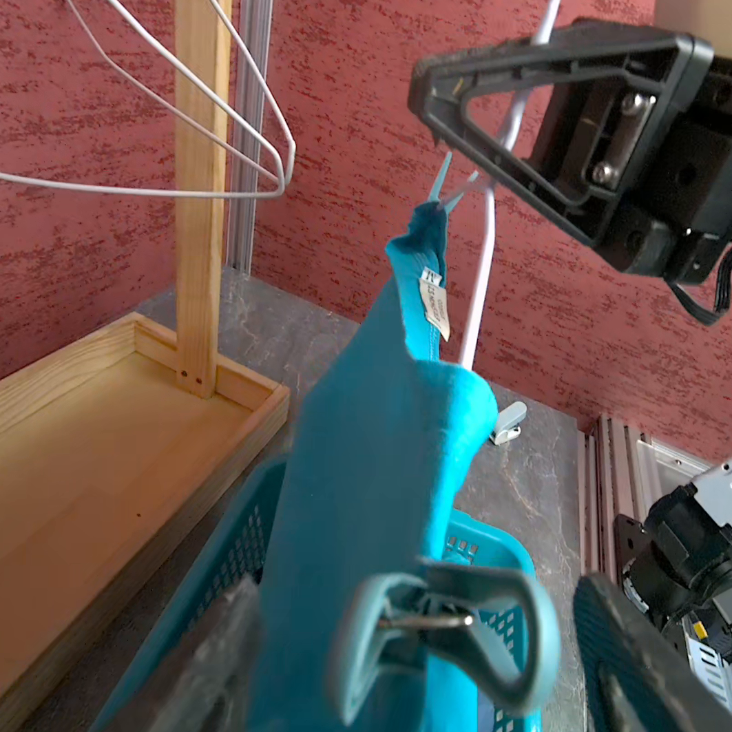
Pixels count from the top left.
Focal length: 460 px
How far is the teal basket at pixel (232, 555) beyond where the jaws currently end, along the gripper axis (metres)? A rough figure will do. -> 0.19 metres.
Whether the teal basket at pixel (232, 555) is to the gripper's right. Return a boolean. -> false
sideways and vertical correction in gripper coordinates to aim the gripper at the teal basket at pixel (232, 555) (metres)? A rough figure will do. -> Left 0.15 metres / down 0.22 metres.
